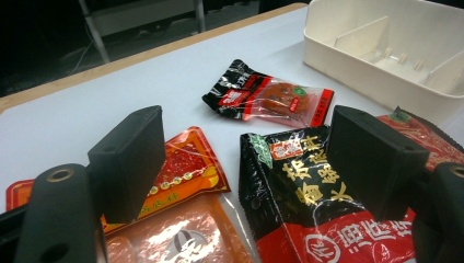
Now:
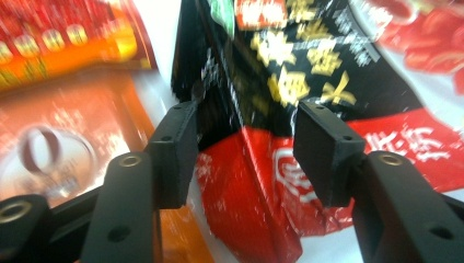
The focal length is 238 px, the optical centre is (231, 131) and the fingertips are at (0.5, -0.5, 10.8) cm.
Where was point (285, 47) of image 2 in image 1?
[303, 169]
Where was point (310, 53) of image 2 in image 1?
[319, 170]
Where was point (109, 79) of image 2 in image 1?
[207, 198]
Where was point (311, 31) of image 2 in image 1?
[318, 157]
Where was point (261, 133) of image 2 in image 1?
[295, 226]
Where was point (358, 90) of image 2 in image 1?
[353, 191]
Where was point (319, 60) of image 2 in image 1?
[325, 174]
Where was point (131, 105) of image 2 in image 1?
[219, 212]
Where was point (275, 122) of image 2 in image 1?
[303, 217]
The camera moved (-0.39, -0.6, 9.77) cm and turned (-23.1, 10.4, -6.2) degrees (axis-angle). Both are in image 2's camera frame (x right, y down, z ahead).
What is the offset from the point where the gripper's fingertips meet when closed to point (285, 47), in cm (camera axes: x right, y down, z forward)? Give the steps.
Match in image 1: (303, 169)
Lens distortion: small
Without the rotation = (303, 169) rotated by (23.1, -10.4, 6.2) degrees = (259, 77)
Disparity in y = 77 - 47 = 30 px
Pixels from centre = 77 - 131 = -54 px
Depth = (focal length * move down - pixels from centre * move ahead) / disparity = (238 * (-0.6) - (-54) * 9.77) / 30 = (-142.8 - (-527.58)) / 30 = 384.78 / 30 = 12.8 cm
Right of the camera = (x - centre x) * depth / focal length = (285 - 231) * 12.8 / 238 = 2.9 cm
Down from the camera = (y - centre y) * depth / focal length = (47 - 131) * 12.8 / 238 = -4.5 cm
From the fingertips = (right, down, depth) - fingertips = (2.9, -4.5, 12.8) - (0.5, -0.5, 10.8) = (2.4, -4.0, 2.0) cm
If I closed now, would that point be between the fingertips? no
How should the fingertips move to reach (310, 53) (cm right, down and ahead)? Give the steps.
Match in image 1: (319, 170)
Lens distortion: small
Without the rotation = (319, 170) rotated by (23.1, -10.4, 6.2) degrees = (273, 80)
Disparity in x = 273 - 310 = -37 px
Pixels from centre = 273 - 231 = 42 px
Depth = (focal length * move right - pixels from centre * move ahead) / disparity = (238 * (-0.39) - 42 * 9.77) / (-37) = (-92.82 - 410.34) / (-37) = -503.16 / (-37) = 13.6 cm
Right of the camera = (x - centre x) * depth / focal length = (310 - 231) * 13.6 / 238 = 4.5 cm
Down from the camera = (y - centre y) * depth / focal length = (53 - 131) * 13.6 / 238 = -4.5 cm
From the fingertips = (right, down, depth) - fingertips = (4.5, -4.5, 13.6) - (0.5, -0.5, 10.8) = (4.0, -4.0, 2.8) cm
If I closed now, would that point be between the fingertips? no
